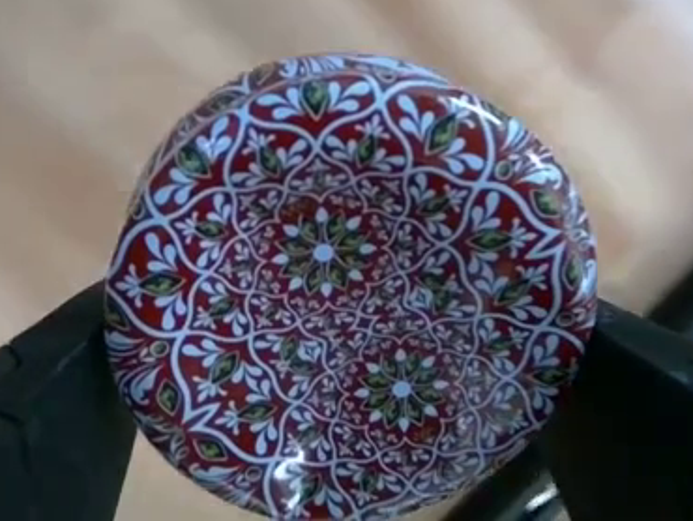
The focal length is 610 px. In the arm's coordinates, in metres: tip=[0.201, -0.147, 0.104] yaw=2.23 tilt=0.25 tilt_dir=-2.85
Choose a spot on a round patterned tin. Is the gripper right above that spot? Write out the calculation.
Round patterned tin: at (353, 276)
Spot straight below the gripper: (340, 289)
Gap right in the picture ~ -0.004 m
Gap up in the picture ~ 0.011 m
Picture right, in the arm's axes = (cos(yaw), sin(yaw)) = (cos(2.23), sin(2.23)) = (-0.612, 0.790)
Picture up, in the arm's axes = (-sin(yaw), cos(yaw)) = (-0.790, -0.612)
Move = gap right * picture right + gap up * picture up = -0.004 * (-0.612, 0.790) + 0.011 * (-0.790, -0.612) = (-0.006, -0.010) m
Target = tip + move = (0.201, -0.147) + (-0.006, -0.010) = (0.195, -0.157) m
Length of the move = sqrt((-0.006)**2 + (-0.010)**2) = 0.012 m
Lined up (within 0.02 m)? 0.012 < 0.02, so yes
